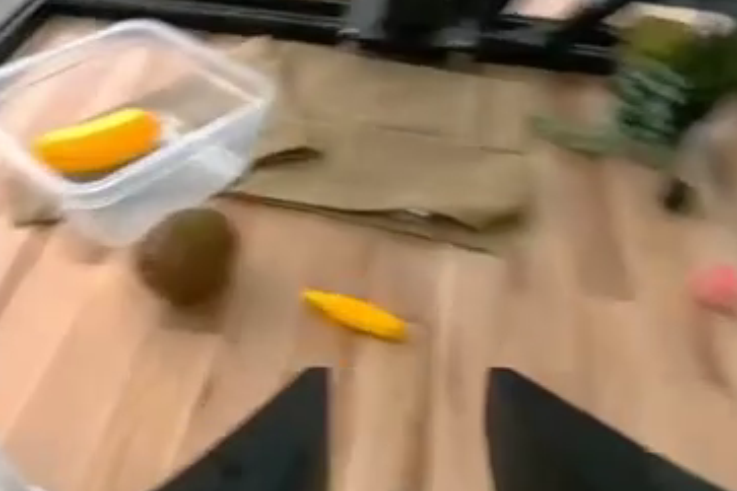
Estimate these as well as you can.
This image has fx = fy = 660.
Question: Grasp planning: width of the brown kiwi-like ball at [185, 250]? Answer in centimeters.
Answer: 6 centimeters

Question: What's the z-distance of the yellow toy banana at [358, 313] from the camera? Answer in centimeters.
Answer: 40 centimeters

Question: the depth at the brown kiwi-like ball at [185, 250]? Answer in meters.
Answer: 0.39 meters

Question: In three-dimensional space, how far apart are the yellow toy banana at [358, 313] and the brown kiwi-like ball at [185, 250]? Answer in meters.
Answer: 0.11 meters

